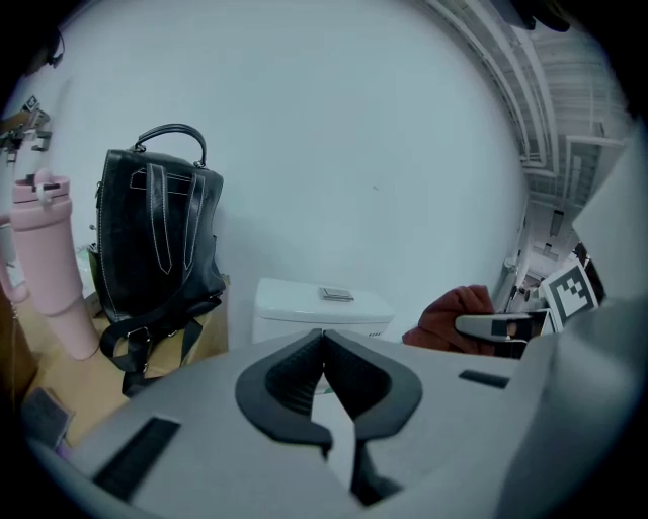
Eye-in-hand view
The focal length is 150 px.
Query: How far does the camera sit from the toilet at pixel <322, 301>, in millimetres?
Result: 339 millimetres
Query: How far does the camera sit from the plain pale wall at pixel <354, 152>, in millimetres?
Result: 424 millimetres
Query: How far does the camera sit from the spot at pixel <341, 306>, in millimetres?
Result: 341 millimetres
Query: How far does the camera sit from the spot at pixel <318, 272>, in millimetres?
Result: 509 millimetres
Query: How far does the camera sit from the spot at pixel <215, 182>, in millimetres?
Result: 267 millimetres
Query: How far does the camera sit from the spot at pixel <208, 272>, in millimetres?
Result: 291 millimetres
